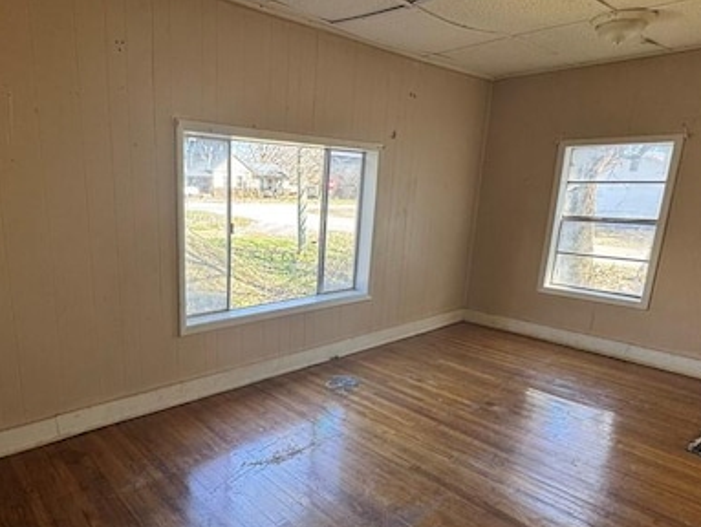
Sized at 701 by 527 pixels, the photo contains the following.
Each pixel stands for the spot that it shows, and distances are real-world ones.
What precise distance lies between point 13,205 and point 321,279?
8.22 ft

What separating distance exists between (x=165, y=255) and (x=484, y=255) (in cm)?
377

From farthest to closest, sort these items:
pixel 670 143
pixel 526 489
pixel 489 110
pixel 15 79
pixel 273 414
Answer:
pixel 489 110 > pixel 670 143 > pixel 273 414 > pixel 526 489 > pixel 15 79

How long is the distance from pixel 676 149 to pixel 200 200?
12.7 feet

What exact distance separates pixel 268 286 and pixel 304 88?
1488 mm

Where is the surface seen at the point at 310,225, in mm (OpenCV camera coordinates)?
(-378, -298, 3976)

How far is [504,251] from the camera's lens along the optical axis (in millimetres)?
5433

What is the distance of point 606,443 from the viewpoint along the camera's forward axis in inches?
121

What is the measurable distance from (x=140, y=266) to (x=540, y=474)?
2514 millimetres

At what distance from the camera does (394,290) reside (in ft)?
15.6

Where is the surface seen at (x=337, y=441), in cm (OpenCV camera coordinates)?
(-10, 106, 273)

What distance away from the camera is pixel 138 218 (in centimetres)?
265

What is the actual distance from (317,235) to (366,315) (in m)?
0.94

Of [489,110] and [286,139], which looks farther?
[489,110]

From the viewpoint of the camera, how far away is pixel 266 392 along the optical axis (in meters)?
3.34

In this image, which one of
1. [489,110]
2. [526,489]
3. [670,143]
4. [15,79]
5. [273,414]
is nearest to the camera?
[15,79]

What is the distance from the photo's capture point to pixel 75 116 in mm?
2322

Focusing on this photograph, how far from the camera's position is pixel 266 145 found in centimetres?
344

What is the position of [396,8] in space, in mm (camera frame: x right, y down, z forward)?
(233, -1592, 3253)

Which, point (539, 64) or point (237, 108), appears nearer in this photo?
point (237, 108)

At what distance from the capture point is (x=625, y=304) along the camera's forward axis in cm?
476

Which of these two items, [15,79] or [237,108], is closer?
[15,79]

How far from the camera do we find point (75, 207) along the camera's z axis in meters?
2.37
